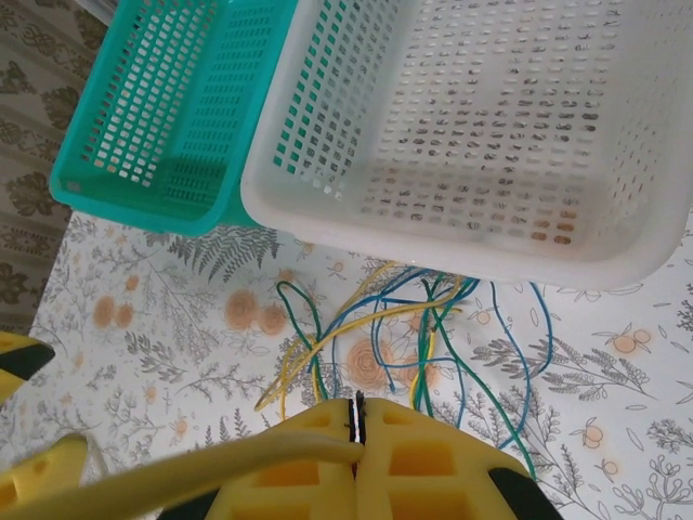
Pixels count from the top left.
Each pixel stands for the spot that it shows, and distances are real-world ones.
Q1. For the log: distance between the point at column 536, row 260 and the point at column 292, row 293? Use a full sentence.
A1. Taking depth into account, the point at column 536, row 260 and the point at column 292, row 293 are 23.8 cm apart.

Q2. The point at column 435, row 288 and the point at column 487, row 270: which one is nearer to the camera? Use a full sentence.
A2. Measured from the camera, the closer of the point at column 435, row 288 and the point at column 487, row 270 is the point at column 487, row 270.

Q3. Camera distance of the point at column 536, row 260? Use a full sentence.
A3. The point at column 536, row 260 appears at a camera distance of 20.7 cm.

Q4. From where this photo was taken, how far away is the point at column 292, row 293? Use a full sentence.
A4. In this image, the depth of the point at column 292, row 293 is roughly 39.3 cm.

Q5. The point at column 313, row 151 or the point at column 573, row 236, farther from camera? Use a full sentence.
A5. Of the point at column 313, row 151 and the point at column 573, row 236, the one sitting further away is the point at column 313, row 151.

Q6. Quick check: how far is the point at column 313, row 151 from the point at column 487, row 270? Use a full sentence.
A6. Between the point at column 313, row 151 and the point at column 487, row 270, the distance is 18.8 cm.

